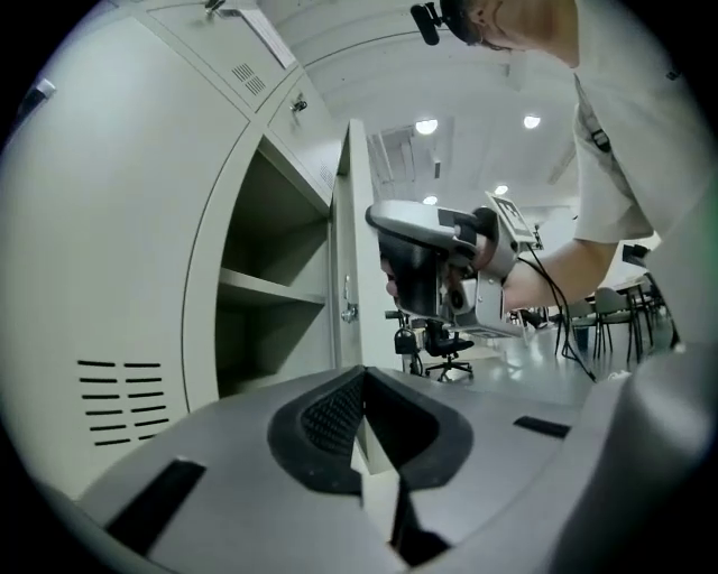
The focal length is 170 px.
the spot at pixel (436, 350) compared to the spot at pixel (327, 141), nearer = The spot at pixel (327, 141)
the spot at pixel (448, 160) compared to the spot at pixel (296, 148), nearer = The spot at pixel (296, 148)
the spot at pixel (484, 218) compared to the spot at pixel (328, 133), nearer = The spot at pixel (484, 218)
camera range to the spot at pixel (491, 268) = 13 cm
